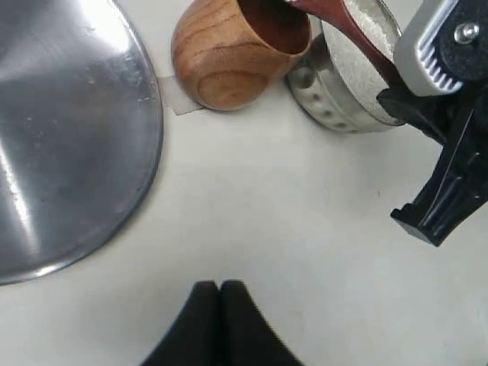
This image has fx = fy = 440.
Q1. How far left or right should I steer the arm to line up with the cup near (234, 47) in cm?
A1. 1.1 cm to the right.

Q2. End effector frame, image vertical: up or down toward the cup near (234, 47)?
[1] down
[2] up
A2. [2]

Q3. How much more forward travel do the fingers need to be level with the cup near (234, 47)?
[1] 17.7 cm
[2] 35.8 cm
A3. [1]

